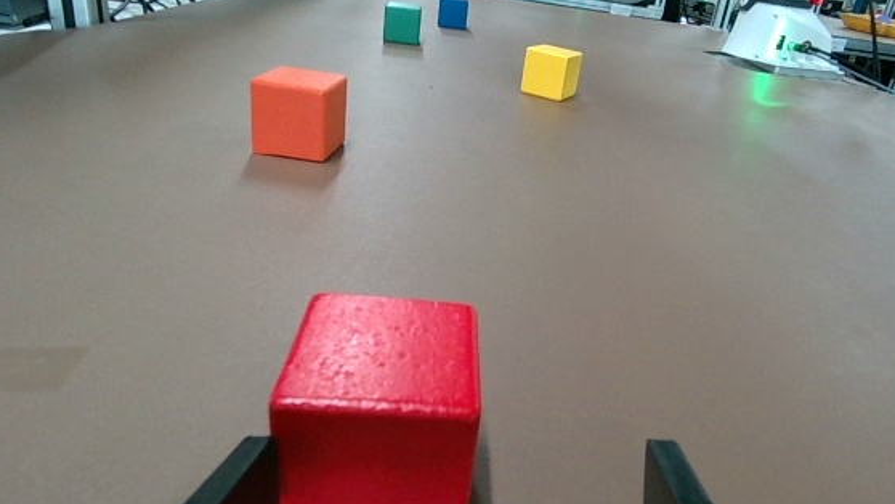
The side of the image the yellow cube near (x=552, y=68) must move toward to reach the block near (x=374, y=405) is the left.
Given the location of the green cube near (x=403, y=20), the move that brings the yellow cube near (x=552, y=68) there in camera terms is 19.3 cm left, 11.7 cm up and 20.2 cm forward.
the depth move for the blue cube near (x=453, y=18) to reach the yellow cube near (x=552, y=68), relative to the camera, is closer
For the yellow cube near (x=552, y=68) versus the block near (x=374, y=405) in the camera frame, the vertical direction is up.
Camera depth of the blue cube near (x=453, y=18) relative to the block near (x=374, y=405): farther.
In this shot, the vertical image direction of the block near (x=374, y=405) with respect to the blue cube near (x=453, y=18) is down.
